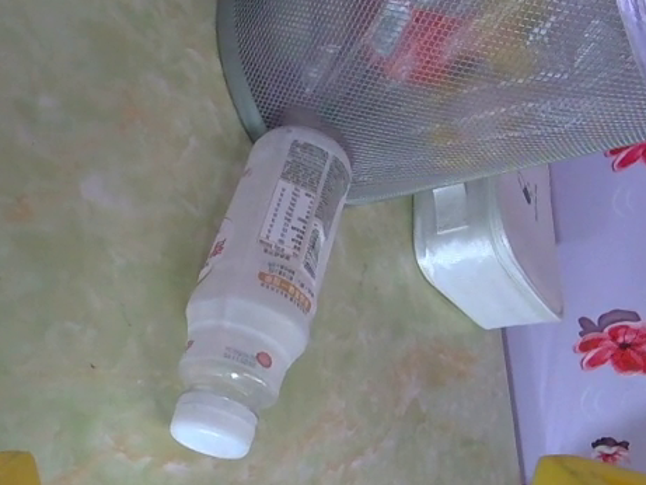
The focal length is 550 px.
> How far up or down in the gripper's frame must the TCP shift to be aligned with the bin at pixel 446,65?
up 25 mm
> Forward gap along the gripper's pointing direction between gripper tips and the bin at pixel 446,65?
~261 mm
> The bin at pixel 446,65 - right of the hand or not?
yes
